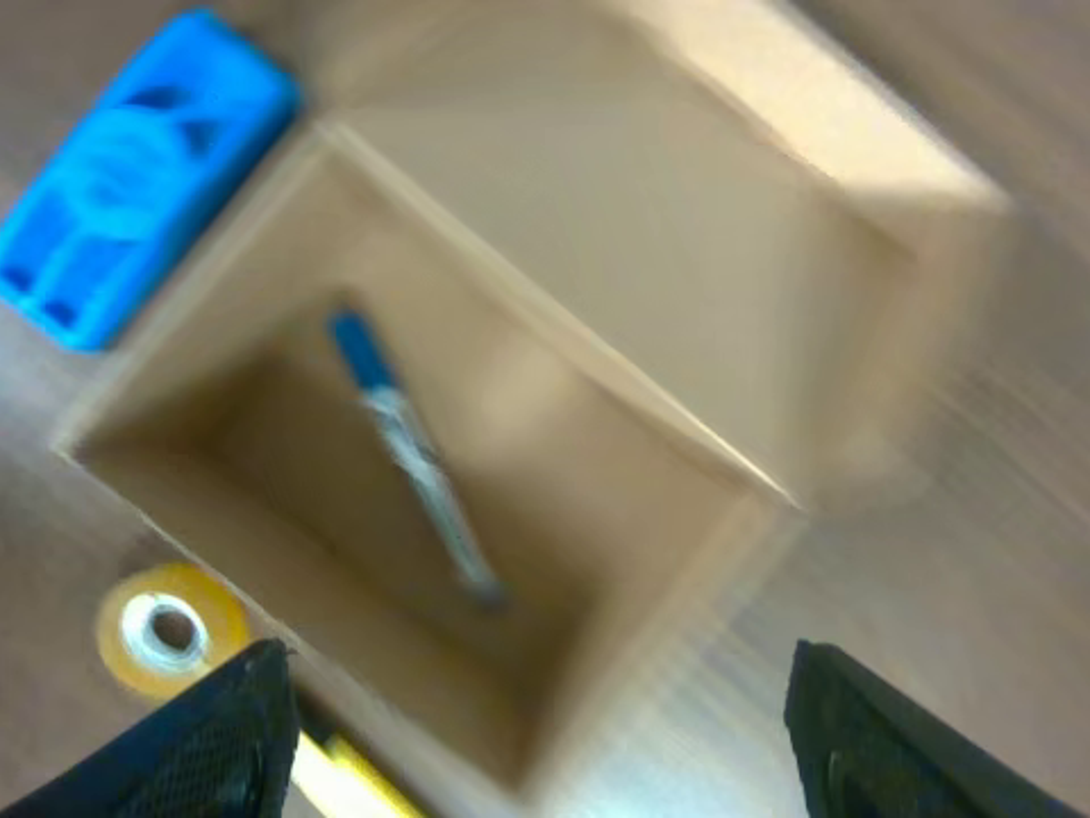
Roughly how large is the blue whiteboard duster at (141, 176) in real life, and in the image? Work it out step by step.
Actual size ≈ 15.0 cm
Edge pixels: (28, 317), (249, 43)
Apparent size = √((249 - 28)² + (317 - 43)²) = 352 px
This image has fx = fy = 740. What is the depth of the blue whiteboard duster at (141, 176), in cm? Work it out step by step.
Depth = focal length · actual size / apparent size = 740 · 15.0 / 352 = 31.5 cm
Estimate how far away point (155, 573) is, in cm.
31.7
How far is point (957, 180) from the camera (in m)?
0.274
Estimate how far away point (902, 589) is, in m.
0.342
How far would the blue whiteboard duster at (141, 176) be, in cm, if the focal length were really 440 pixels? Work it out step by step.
Depth = focal length · actual size / apparent size = 440 · 15.0 / 352 = 18.8 cm
